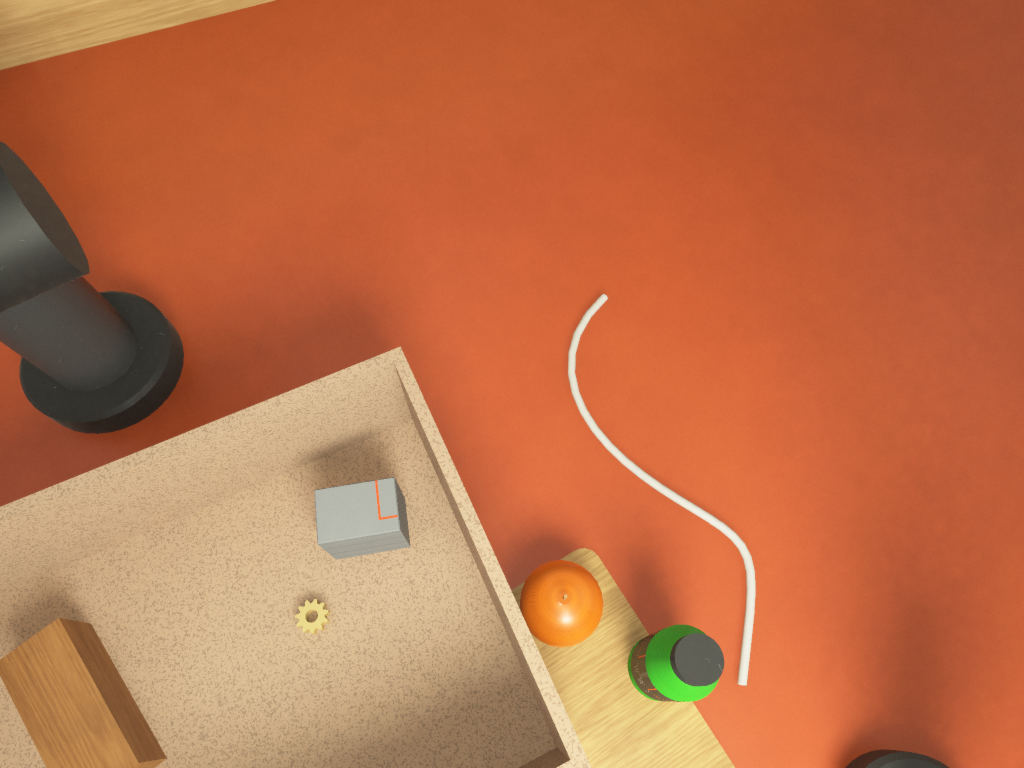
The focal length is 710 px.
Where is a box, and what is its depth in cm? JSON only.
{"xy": [361, 518], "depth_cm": 51.7}
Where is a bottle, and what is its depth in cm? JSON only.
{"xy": [676, 664], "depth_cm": 42.5}
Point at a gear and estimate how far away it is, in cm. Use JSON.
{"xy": [306, 613], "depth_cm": 54.2}
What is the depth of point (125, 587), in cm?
55.7
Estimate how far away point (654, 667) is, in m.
0.46
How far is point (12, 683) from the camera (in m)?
0.49
